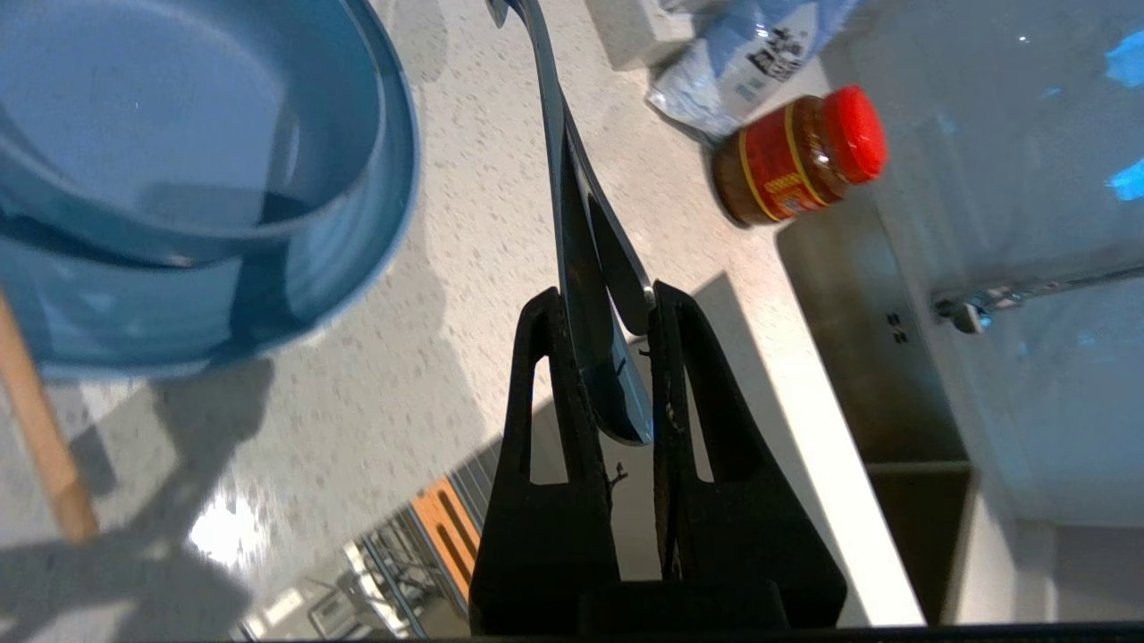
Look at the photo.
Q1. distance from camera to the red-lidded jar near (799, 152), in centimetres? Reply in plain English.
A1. Seen from the camera, the red-lidded jar near (799, 152) lies at a depth of 40.2 centimetres.

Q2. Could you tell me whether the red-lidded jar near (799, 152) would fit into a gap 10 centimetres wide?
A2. yes

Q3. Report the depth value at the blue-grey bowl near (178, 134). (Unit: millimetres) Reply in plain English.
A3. From the viewpoint of this photo, the blue-grey bowl near (178, 134) is 200 millimetres away.

